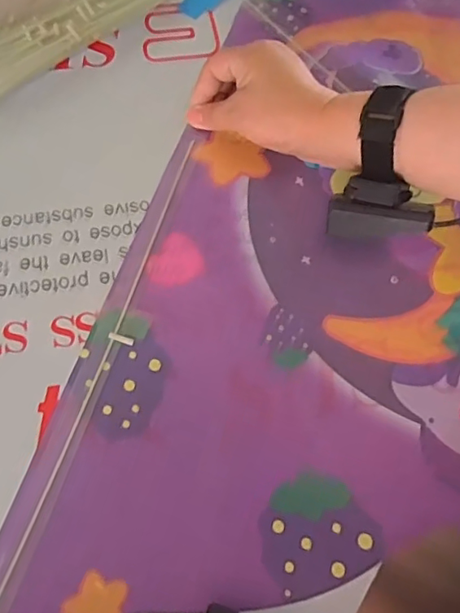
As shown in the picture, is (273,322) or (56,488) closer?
(56,488)

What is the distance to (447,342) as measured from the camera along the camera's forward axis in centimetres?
39.1

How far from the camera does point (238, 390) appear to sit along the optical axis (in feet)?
1.232

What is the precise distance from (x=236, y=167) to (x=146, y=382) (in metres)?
0.183

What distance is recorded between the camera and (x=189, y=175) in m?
0.434

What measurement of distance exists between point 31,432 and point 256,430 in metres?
0.145

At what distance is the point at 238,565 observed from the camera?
1.113 ft

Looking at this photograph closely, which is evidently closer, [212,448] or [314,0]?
[212,448]

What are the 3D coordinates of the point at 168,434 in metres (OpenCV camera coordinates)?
(-0.040, 0.082, 0.364)

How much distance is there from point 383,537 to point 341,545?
0.027 metres

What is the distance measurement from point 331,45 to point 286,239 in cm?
19.0

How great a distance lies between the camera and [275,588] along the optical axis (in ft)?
1.097

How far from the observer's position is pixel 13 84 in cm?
44.5

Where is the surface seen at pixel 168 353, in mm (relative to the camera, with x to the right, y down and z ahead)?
(-42, 31, 380)

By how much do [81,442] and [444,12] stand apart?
1.562 ft

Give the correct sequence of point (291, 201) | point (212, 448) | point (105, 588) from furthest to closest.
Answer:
point (291, 201)
point (212, 448)
point (105, 588)

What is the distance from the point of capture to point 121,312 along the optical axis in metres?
0.384

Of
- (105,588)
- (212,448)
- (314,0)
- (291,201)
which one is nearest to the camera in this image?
(105,588)

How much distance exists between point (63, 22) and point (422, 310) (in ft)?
1.228

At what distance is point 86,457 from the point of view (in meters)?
0.353

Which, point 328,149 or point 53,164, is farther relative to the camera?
point 53,164

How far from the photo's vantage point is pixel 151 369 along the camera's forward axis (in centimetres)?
37.6

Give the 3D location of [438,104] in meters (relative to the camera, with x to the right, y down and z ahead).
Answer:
(0.129, -0.126, 0.342)
